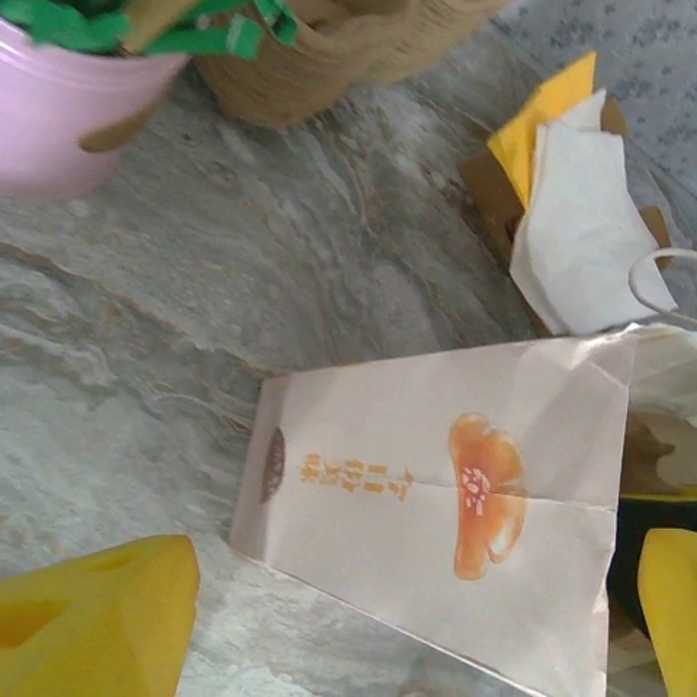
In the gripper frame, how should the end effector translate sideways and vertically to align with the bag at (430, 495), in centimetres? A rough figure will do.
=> right 1 centimeter; down 7 centimeters
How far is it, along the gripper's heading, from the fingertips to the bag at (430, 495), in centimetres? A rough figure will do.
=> 10 centimeters
